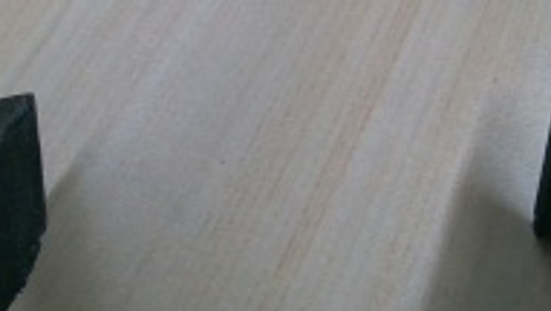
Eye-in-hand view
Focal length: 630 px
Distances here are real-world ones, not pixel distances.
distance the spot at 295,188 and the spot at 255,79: They're about 0.022 m apart.
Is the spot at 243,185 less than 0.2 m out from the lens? yep
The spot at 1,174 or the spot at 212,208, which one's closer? The spot at 1,174 is in front.
